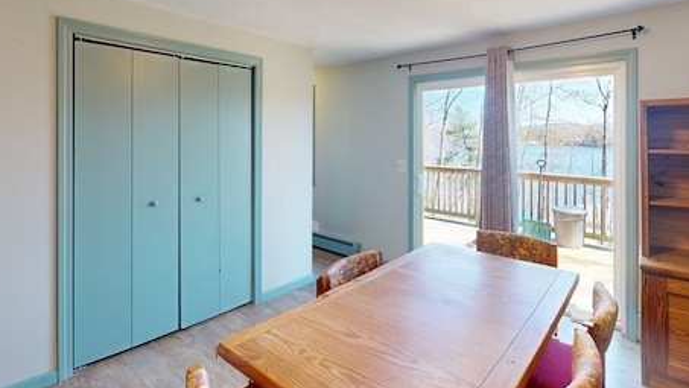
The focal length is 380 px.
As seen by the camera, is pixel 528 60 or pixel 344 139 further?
pixel 344 139

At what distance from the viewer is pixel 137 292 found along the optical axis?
8.59ft

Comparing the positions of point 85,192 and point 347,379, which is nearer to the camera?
point 347,379

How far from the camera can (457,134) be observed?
3721 millimetres

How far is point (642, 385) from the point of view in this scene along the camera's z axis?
2073 millimetres

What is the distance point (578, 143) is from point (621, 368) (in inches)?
64.3

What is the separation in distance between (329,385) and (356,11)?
7.61 ft

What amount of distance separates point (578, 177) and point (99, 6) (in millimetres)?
3830

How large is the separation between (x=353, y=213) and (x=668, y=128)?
298cm

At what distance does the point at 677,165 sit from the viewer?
2.24 metres

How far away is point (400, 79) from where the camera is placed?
12.4 feet

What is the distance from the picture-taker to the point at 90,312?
242 cm

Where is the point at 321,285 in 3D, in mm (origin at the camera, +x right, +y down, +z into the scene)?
(-96, 408, 1731)

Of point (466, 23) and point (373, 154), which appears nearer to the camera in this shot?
point (466, 23)

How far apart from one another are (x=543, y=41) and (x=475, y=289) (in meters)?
2.21

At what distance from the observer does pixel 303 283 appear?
364cm

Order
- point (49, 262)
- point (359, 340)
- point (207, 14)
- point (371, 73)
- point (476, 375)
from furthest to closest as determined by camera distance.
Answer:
1. point (371, 73)
2. point (207, 14)
3. point (49, 262)
4. point (359, 340)
5. point (476, 375)

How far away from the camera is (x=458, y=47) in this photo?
10.8ft

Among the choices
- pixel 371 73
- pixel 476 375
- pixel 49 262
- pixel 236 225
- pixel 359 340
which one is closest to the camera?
pixel 476 375

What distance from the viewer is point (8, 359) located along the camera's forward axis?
215 cm

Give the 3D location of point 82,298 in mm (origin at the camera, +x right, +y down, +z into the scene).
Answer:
(-1557, 622, 2384)

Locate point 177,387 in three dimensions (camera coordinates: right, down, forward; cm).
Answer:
(-93, 108, 224)

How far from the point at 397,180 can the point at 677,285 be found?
94.6 inches
